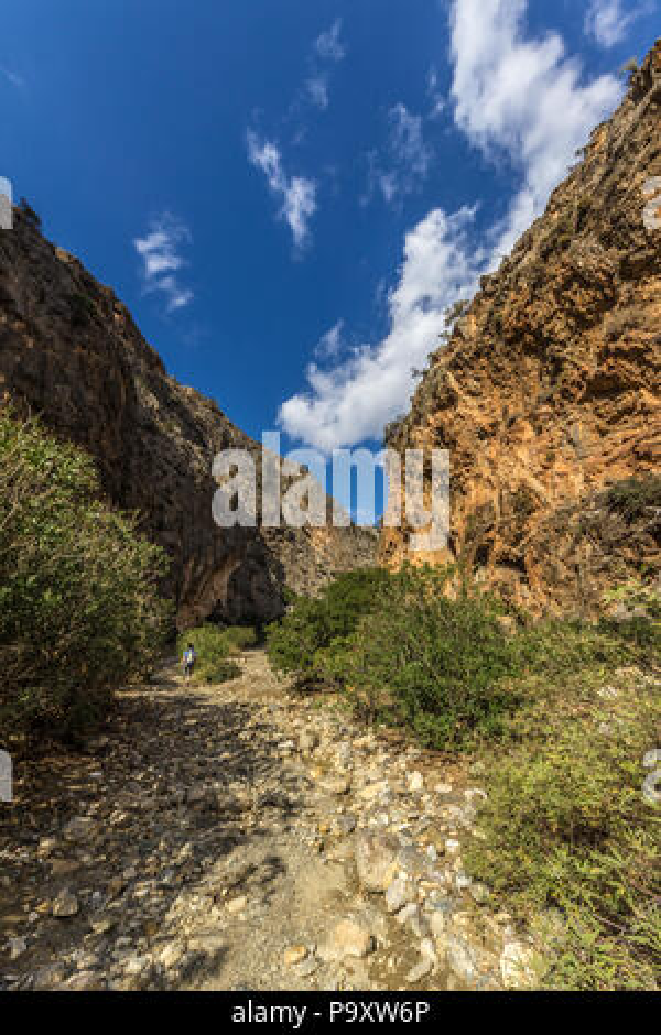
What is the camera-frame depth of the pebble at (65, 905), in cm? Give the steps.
Edges: (65, 888), (65, 918)
True span parallel to the image plane ≈ 20.0 cm
Span in the image = 918 − 888 = 30 px
Focal length ≈ 370 px
Depth = focal length × true span / span in the image = 370 × 20.0 / 30 = 246.7 cm
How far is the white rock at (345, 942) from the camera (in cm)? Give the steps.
Edges: (322, 946), (374, 946)
True span parallel to the image plane ≈ 30.5 cm
Span in the image = 374 − 322 = 52 px
Depth = focal length × true span / span in the image = 370 × 30.5 / 52 = 217.0 cm
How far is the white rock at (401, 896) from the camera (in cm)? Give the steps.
Edges: (397, 877), (397, 913)
True span parallel to the image plane ≈ 23.8 cm
Span in the image = 913 − 877 = 36 px
Depth = focal length × true span / span in the image = 370 × 23.8 / 36 = 244.6 cm
